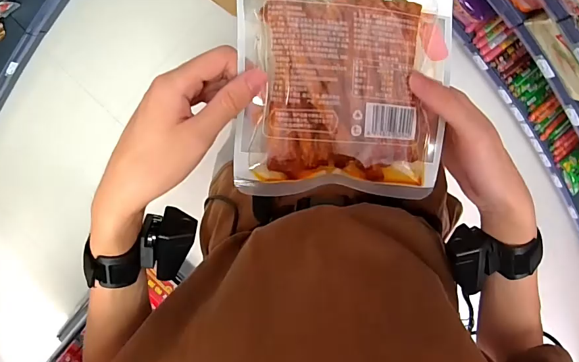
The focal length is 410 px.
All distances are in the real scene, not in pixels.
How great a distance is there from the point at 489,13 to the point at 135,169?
4.063 ft

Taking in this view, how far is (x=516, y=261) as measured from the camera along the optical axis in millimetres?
311

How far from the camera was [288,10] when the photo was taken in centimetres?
25.7

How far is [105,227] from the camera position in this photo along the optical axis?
26.8cm

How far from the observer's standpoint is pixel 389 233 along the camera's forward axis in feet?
1.201

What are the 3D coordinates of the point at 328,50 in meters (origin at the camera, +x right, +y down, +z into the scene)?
(0.028, -0.089, 0.266)

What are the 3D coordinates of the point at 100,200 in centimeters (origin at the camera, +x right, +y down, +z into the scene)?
(-13.2, 1.1, 26.5)

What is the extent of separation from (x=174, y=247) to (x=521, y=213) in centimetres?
28.4

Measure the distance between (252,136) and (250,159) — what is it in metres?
0.017

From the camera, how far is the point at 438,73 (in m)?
0.282

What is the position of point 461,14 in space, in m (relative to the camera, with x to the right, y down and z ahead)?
(0.543, -0.533, 1.122)

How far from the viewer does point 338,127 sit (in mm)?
279

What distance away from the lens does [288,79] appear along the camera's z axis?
0.880 ft

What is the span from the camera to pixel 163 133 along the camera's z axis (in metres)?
0.252

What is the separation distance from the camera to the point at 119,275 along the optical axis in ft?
0.975
